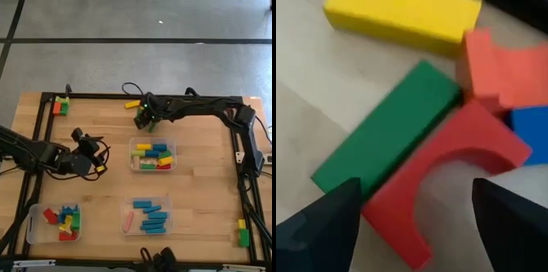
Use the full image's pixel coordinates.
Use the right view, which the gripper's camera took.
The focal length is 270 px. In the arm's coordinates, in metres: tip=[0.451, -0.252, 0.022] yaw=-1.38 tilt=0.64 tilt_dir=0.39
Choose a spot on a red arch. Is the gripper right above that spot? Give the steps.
Red arch: pixel (408, 174)
Where the gripper would land: (420, 195)
Gap right in the image ≈ -0.004 m
Gap up in the image ≈ 0.006 m
Image right, in the arm's axes = (cos(yaw), sin(yaw)) = (cos(-1.38), sin(-1.38)) = (0.190, -0.982)
Image up, in the arm's axes = (-sin(yaw), cos(yaw)) = (0.982, 0.190)
Move = gap right * image right + gap up * image up = -0.004 * (0.190, -0.982) + 0.006 * (0.982, 0.190) = (0.005, 0.005) m
Target = tip + move = (0.451, -0.252) + (0.005, 0.005) = (0.456, -0.247) m
Length of the move = sqrt(0.005^2 + 0.005^2) = 0.007 m
Lined up (within 0.02 m)? 0.007 < 0.02, so yes
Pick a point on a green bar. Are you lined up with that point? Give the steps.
Green bar: pixel (389, 139)
Where the gripper would land: (420, 195)
Gap right in the image ≈ -0.014 m
Gap up in the image ≈ 0.024 m
Image right, in the arm's axes = (cos(yaw), sin(yaw)) = (cos(-1.38), sin(-1.38)) = (0.190, -0.982)
Image up, in the arm's axes = (-sin(yaw), cos(yaw)) = (0.982, 0.190)
Move = gap right * image right + gap up * image up = -0.014 * (0.190, -0.982) + 0.024 * (0.982, 0.190) = (0.021, 0.018) m
Target = tip + move = (0.451, -0.252) + (0.021, 0.018) = (0.472, -0.234) m
Length of the move = sqrt(0.021^2 + 0.018^2) = 0.028 m
Lined up (within 0.02 m)? 0.028 >= 0.02, so no
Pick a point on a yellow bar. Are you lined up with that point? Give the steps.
Yellow bar: pixel (401, 17)
Where the gripper would land: (420, 195)
Gap right in the image ≈ -0.007 m
Gap up in the image ≈ 0.085 m
Image right, in the arm's axes = (cos(yaw), sin(yaw)) = (cos(-1.38), sin(-1.38)) = (0.190, -0.982)
Image up, in the arm's axes = (-sin(yaw), cos(yaw)) = (0.982, 0.190)
Move = gap right * image right + gap up * image up = -0.007 * (0.190, -0.982) + 0.085 * (0.982, 0.190) = (0.082, 0.023) m
Target = tip + move = (0.451, -0.252) + (0.082, 0.023) = (0.533, -0.229) m
Length of the move = sqrt(0.082^2 + 0.023^2) = 0.085 m
Lined up (within 0.02 m)? 0.085 >= 0.02, so no
